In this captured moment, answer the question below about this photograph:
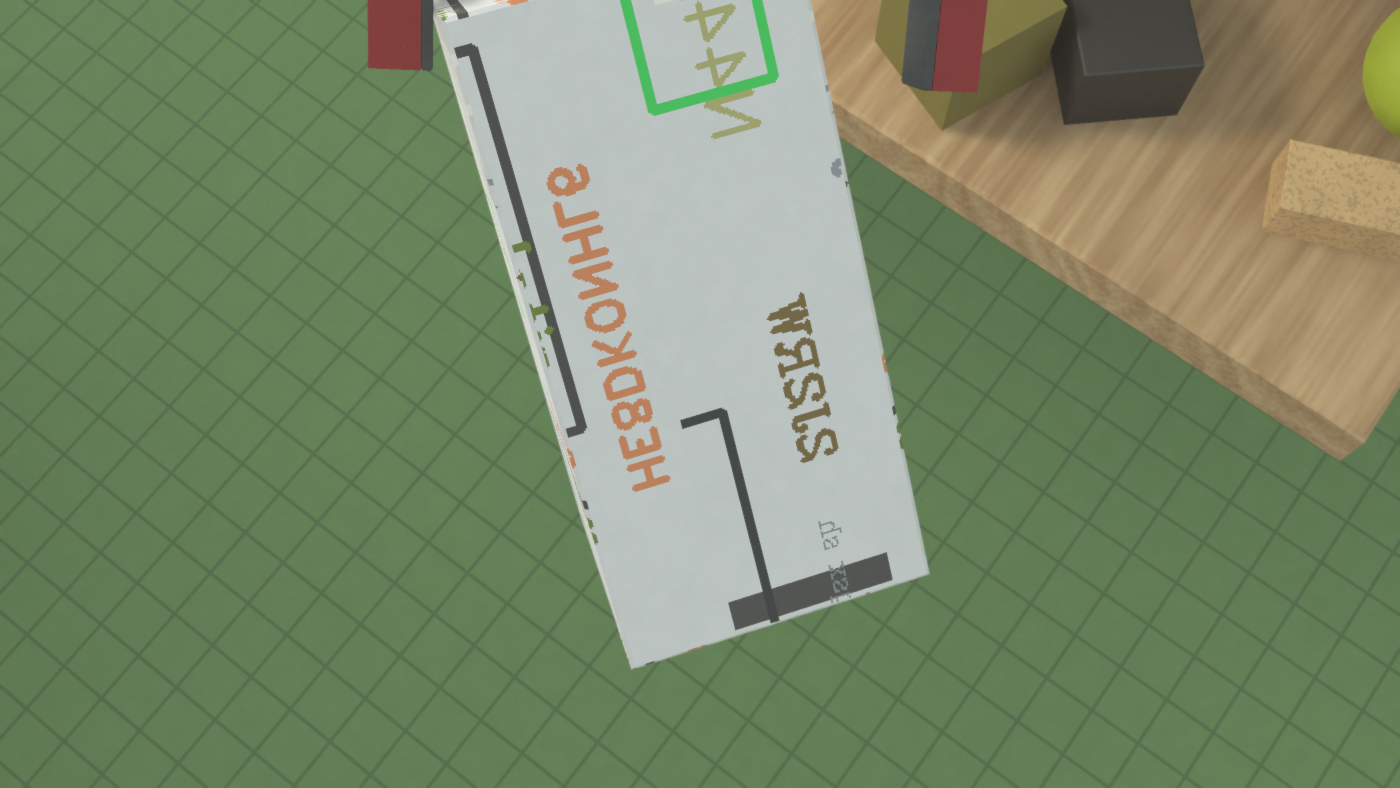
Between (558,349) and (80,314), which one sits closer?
(558,349)

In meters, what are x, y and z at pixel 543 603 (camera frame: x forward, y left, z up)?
(1.379, 0.144, -0.193)

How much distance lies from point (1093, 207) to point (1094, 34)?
0.238ft

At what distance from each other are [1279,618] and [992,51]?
3.020 ft

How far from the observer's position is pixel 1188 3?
0.627m

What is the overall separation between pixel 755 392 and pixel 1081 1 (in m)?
0.416

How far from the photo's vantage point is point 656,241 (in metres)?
0.264

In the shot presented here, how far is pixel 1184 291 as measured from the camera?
63.1 cm

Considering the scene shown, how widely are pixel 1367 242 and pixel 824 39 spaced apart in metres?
0.247

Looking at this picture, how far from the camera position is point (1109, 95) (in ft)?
2.082

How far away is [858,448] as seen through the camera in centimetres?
28.5

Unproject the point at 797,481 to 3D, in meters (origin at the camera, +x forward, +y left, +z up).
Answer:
(0.284, -0.019, -0.017)

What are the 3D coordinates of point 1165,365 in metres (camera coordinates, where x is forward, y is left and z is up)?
(1.444, -0.449, 0.027)

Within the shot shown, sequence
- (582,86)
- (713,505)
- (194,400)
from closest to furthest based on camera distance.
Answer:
(582,86)
(713,505)
(194,400)

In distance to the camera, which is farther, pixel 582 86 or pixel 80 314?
pixel 80 314

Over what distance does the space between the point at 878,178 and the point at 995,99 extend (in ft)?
2.819

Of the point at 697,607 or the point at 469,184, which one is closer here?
the point at 697,607

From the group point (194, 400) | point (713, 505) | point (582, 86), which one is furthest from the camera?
point (194, 400)

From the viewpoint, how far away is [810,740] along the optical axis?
52.54 inches

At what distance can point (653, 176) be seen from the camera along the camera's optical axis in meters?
0.261

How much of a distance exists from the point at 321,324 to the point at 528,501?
278mm

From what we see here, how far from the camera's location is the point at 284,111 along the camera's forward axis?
155.1 cm

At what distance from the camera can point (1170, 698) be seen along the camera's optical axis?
4.400 ft
